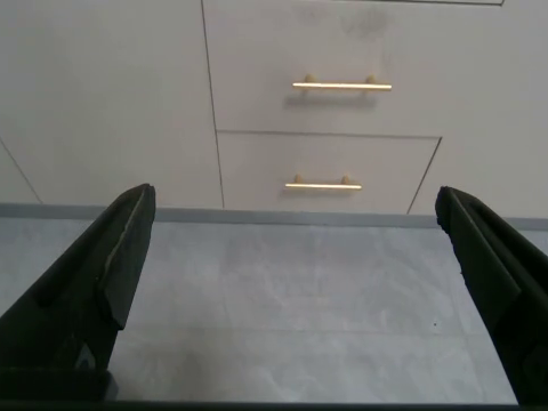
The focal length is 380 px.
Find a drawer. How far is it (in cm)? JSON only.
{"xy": [383, 163], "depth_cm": 69.9}
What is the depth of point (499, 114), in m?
0.621
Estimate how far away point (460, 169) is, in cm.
71.3
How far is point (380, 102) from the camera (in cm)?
59.9
